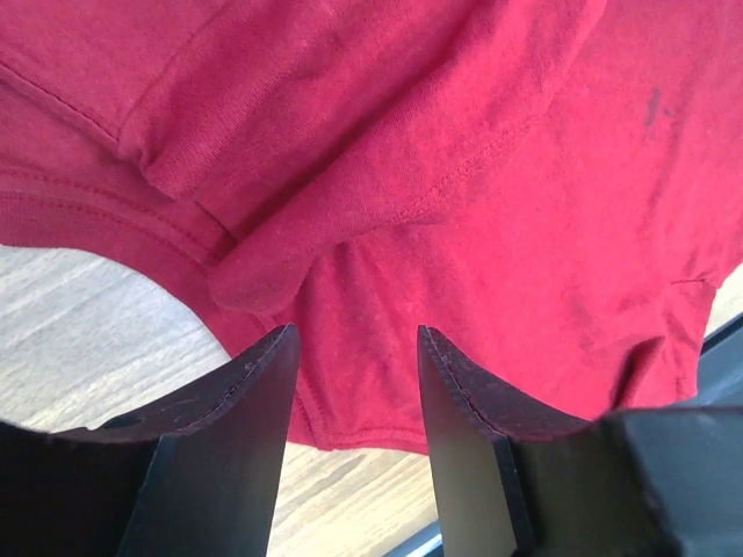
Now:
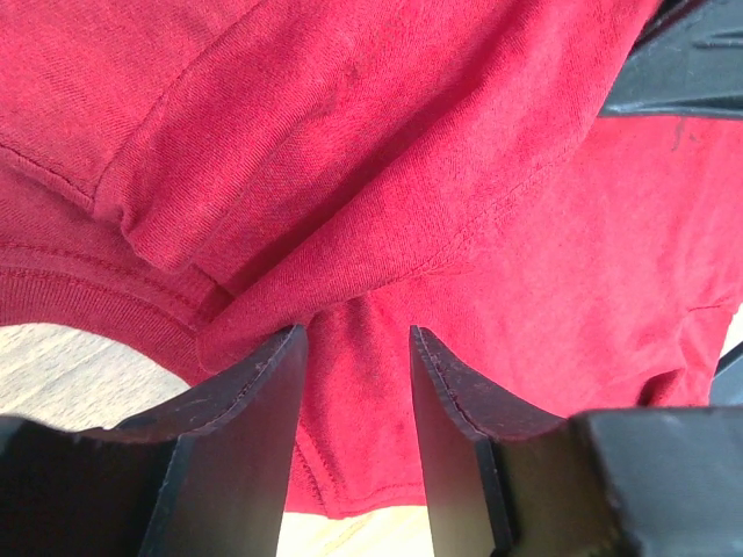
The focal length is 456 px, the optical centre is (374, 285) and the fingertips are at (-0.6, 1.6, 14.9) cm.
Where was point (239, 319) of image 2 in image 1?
[246, 258]
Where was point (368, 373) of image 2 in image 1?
[354, 315]
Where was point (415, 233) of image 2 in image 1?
[396, 185]
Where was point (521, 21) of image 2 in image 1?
[488, 3]
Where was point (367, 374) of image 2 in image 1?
[353, 316]
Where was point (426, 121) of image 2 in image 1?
[404, 88]
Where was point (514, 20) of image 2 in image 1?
[482, 2]
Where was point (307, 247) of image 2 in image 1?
[303, 196]
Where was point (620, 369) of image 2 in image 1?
[601, 334]
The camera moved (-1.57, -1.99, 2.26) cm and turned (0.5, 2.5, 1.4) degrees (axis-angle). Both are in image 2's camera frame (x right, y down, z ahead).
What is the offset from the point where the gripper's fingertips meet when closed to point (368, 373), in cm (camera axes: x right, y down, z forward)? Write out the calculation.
Match in image 1: (354, 315)
Lens distortion: small
With the camera's turn undone = (354, 315) rotated by (-0.5, -2.5, -1.4) degrees = (335, 320)
Parallax in y = 320 - 373 = -53 px
Pixels from centre = 320 - 285 = 35 px
Depth = (focal length * move down - pixels from centre * move ahead) / parallax = (456 * (-1.99) - 35 * 2.26) / (-53) = (-907.44 - 79.1) / (-53) = -986.54 / (-53) = 18.6 cm
Right of the camera = (x - centre x) * depth / focal length = (368 - 374) * 18.6 / 456 = -0.2 cm
Down from the camera = (y - centre y) * depth / focal length = (373 - 285) * 18.6 / 456 = 3.6 cm
Offset = (right, down, depth) - fingertips = (-0.2, 3.6, 18.6) - (-0.6, 1.6, 14.9) = (0.4, 2.0, 3.7) cm
Between the fingers? no
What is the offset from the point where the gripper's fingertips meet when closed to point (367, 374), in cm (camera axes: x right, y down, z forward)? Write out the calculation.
Match in image 1: (353, 316)
Lens distortion: small
With the camera's turn undone = (353, 316) rotated by (-0.5, -2.5, -1.4) degrees = (334, 321)
Parallax in y = 321 - 374 = -53 px
Pixels from centre = 321 - 285 = 36 px
Depth = (focal length * move down - pixels from centre * move ahead) / parallax = (456 * (-1.99) - 36 * 2.26) / (-53) = (-907.44 - 81.36) / (-53) = -988.8 / (-53) = 18.7 cm
Right of the camera = (x - centre x) * depth / focal length = (367 - 374) * 18.7 / 456 = -0.3 cm
Down from the camera = (y - centre y) * depth / focal length = (374 - 285) * 18.7 / 456 = 3.6 cm
Offset = (right, down, depth) - fingertips = (-0.3, 3.6, 18.7) - (-0.6, 1.6, 14.9) = (0.3, 2.0, 3.8) cm
Between the fingers? no
